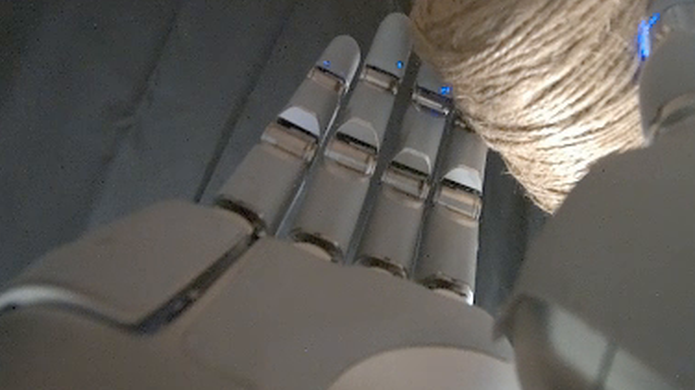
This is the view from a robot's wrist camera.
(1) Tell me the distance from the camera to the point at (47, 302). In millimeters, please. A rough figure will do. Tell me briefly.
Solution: The camera is 61 mm from the point at (47, 302).
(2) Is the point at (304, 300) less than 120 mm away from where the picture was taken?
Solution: yes
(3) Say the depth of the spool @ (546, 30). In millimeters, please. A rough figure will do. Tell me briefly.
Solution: Its depth is about 93 mm.
